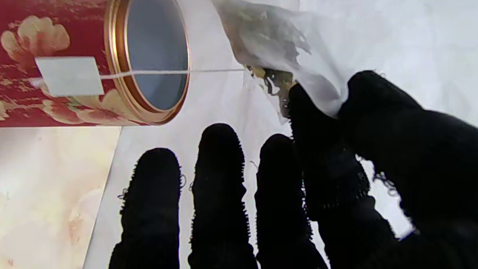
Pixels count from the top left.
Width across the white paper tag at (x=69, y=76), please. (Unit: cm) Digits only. 2.2
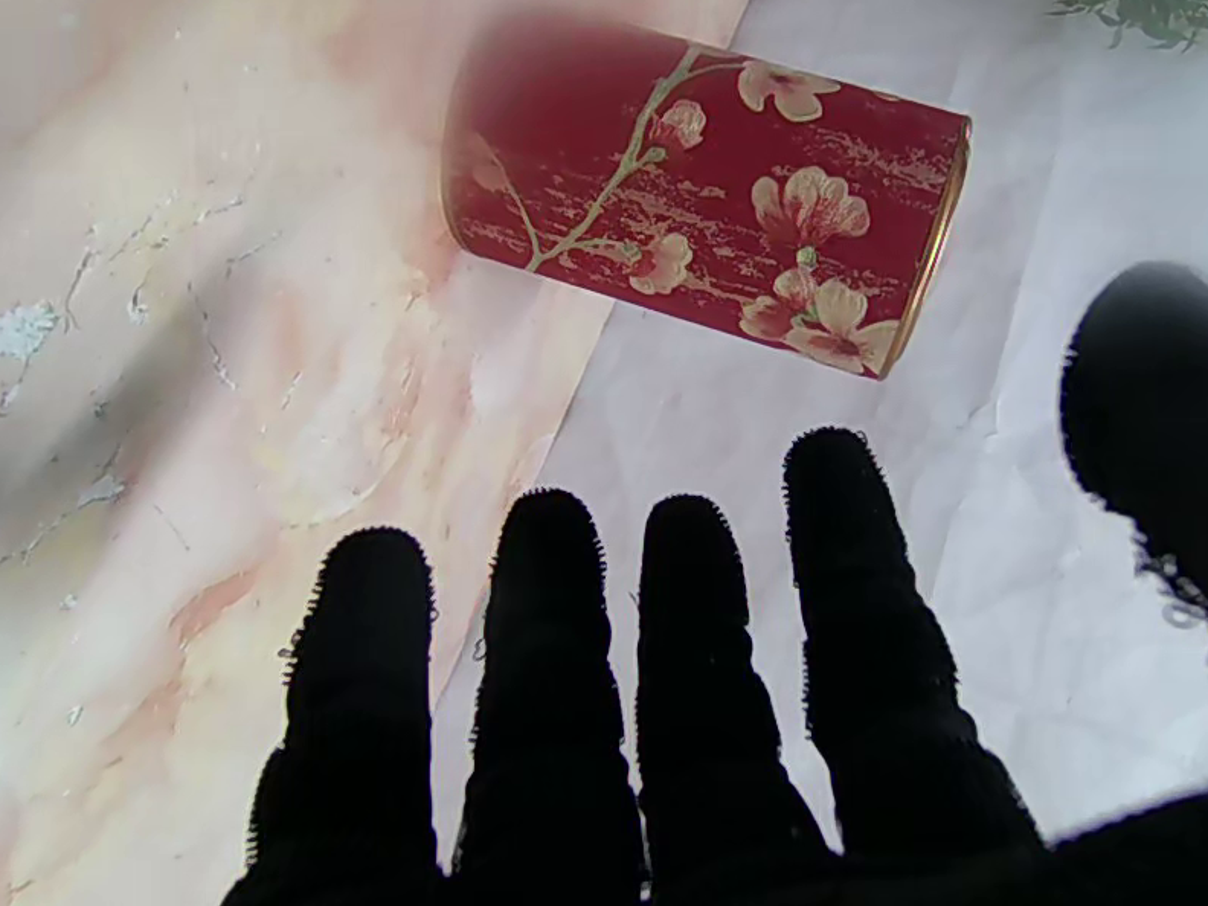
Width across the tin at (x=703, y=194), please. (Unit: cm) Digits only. 9.5
